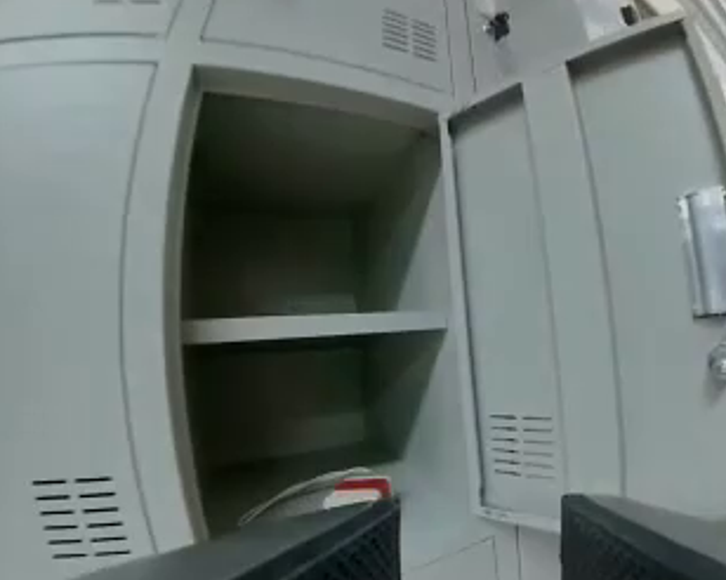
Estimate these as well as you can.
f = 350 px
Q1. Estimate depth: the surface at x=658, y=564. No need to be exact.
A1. 4 cm.

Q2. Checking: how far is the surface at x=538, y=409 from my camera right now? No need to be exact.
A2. 26 cm.

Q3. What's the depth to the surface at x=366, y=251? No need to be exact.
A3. 65 cm.

